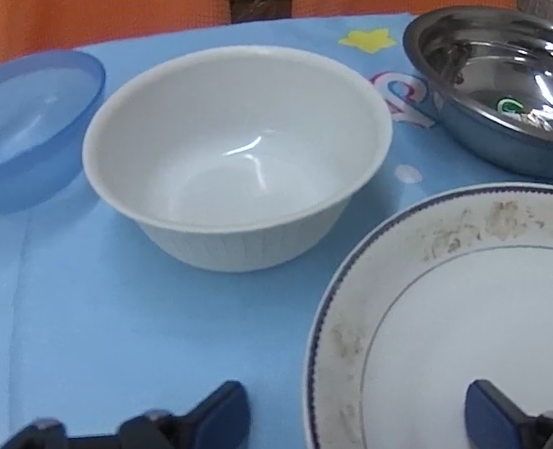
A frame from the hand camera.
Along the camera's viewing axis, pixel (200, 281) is 19.4cm out.
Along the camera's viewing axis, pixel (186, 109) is 22.3cm out.
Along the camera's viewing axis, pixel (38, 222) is 21.9cm out.
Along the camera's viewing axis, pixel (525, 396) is 15.2cm out.
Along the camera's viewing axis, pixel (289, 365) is 16.8cm out.
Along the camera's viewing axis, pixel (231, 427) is 13.6cm out.
